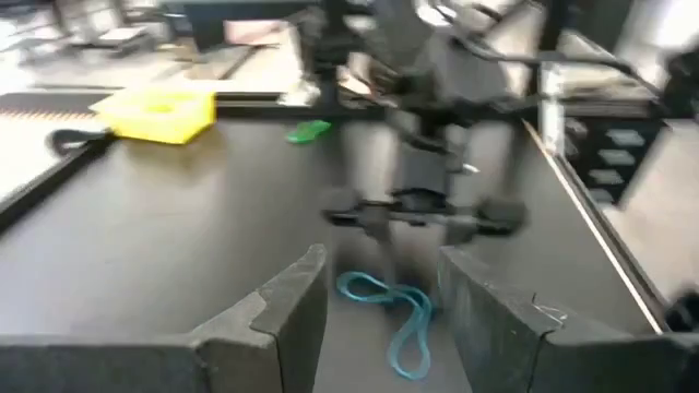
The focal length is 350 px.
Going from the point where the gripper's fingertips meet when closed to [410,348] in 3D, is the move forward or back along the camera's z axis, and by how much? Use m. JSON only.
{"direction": "forward", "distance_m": 0.196}

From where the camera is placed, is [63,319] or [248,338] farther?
[63,319]

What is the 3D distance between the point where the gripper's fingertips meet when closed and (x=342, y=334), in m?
0.233

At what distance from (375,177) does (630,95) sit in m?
0.576

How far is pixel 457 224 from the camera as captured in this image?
0.324 meters

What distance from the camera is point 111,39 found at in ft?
12.232

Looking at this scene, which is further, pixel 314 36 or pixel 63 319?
pixel 314 36

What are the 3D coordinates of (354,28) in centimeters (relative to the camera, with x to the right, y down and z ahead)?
(0.3, -26.4, 54.3)

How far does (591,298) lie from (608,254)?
0.251 ft

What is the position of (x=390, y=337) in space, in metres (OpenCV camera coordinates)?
(0.034, 0.122, 0.314)

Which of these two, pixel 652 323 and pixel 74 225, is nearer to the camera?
pixel 652 323

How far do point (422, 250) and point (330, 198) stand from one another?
12.6 centimetres

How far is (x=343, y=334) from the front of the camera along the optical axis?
31.8cm

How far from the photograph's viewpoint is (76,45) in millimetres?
3635

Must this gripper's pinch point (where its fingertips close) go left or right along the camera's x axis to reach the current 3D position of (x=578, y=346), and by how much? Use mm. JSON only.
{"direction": "right", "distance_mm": 22}

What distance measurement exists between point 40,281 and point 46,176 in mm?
211

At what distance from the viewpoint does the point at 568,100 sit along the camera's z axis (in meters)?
0.673

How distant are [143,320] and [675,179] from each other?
8.096 ft

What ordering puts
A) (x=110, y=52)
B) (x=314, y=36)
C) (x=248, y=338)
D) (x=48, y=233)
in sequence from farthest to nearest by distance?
(x=110, y=52) > (x=314, y=36) > (x=48, y=233) > (x=248, y=338)

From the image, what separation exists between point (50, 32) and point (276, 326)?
4.918m

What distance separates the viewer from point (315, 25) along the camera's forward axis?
1.765 feet

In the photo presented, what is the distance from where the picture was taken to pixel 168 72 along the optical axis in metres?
3.160

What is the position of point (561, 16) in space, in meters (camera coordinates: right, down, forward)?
(0.303, -0.266, 0.507)

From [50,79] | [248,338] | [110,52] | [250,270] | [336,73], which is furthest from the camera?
[110,52]

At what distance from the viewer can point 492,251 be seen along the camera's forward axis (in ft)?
1.297

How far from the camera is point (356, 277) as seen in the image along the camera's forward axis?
36.8cm

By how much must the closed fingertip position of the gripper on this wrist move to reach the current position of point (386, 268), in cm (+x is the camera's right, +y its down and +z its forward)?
(2.5, 5.3, 26.6)
